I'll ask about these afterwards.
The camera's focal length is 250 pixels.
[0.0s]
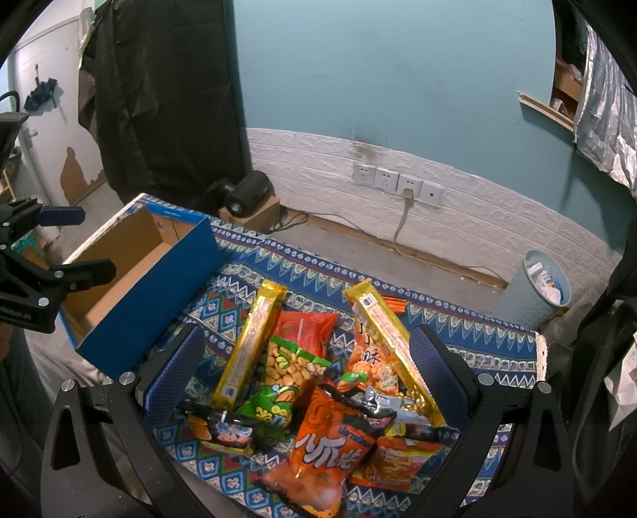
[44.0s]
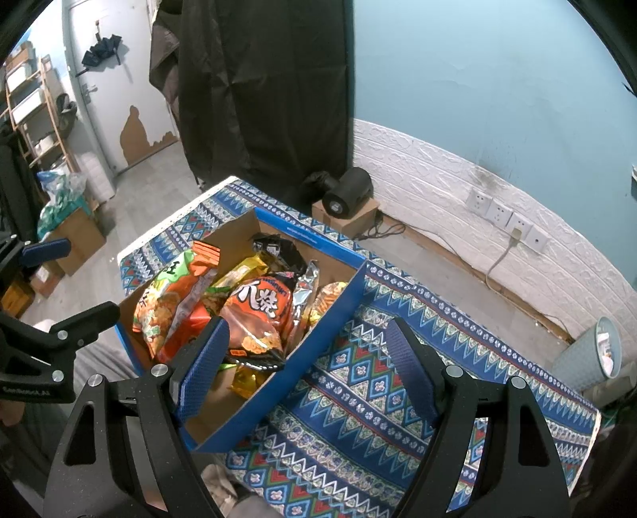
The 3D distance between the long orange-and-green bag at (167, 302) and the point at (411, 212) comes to 0.926 m.
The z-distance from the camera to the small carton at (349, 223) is 0.907 m.
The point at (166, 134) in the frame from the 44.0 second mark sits 1.961 m from the camera.
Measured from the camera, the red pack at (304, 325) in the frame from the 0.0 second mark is 0.338 m away.
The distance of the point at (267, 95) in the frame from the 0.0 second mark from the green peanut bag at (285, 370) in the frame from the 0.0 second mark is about 0.948 m.
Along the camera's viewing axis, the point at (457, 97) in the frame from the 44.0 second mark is 0.515 m out.
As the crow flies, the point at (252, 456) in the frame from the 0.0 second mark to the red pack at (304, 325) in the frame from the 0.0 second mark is 0.199 m.
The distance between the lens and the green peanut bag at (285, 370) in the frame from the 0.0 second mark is 0.250 m.
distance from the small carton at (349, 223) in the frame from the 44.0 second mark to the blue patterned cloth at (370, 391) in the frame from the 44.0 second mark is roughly 0.694 m
